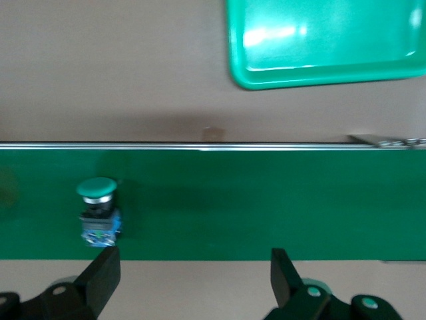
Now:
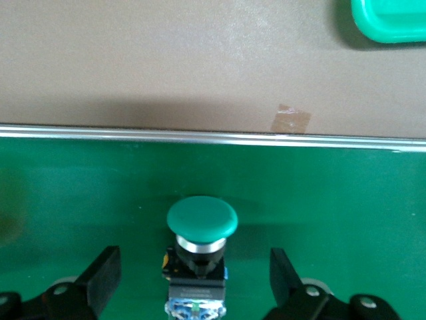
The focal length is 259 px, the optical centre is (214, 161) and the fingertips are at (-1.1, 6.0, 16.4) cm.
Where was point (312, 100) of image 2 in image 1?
[224, 121]
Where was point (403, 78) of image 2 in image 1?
[278, 106]
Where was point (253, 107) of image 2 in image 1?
[187, 126]
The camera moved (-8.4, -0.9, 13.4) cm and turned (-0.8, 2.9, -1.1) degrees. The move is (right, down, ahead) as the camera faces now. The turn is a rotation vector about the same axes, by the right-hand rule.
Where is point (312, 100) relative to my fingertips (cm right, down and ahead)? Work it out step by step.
Match in image 1: (224, 121)
Lens distortion: small
Corrected for the turn = (224, 121) rotated by (0.8, -2.9, 1.1) degrees = (212, 117)
Shift in x = 212 - 312 = -100 px
Pixels from centre = 212 - 214 = -2 px
Depth = (focal length * move right - pixels from centre * move ahead) / shift = (259 * (-8.4) - (-2) * 13.4) / (-100) = (-2175.6 - (-26.8)) / (-100) = -2148.8 / (-100) = 21.5 cm
Right of the camera = (x - centre x) * depth / focal length = (312 - 214) * 21.5 / 259 = 8.1 cm
Down from the camera = (y - centre y) * depth / focal length = (100 - 161) * 21.5 / 259 = -5.1 cm
From the fingertips = (right, down, depth) - fingertips = (8.1, -5.1, 21.5) - (-1.1, 6.0, 16.4) = (9.2, -11.1, 5.1) cm
Between the fingers? no
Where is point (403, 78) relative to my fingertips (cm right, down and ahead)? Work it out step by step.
Match in image 1: (278, 106)
Lens distortion: small
Corrected for the turn = (278, 106) rotated by (0.8, -2.9, 1.1) degrees = (265, 104)
Shift in x = 265 - 403 = -138 px
Pixels from centre = 265 - 214 = 51 px
Depth = (focal length * move right - pixels from centre * move ahead) / shift = (259 * (-8.4) - 51 * 13.4) / (-138) = (-2175.6 - 683.4) / (-138) = -2859 / (-138) = 20.7 cm
Right of the camera ~ 15.3 cm
Down from the camera ~ -6.7 cm
From the fingertips = (right, down, depth) - fingertips = (15.3, -6.7, 20.7) - (-1.1, 6.0, 16.4) = (16.4, -12.7, 4.3) cm
Between the fingers? no
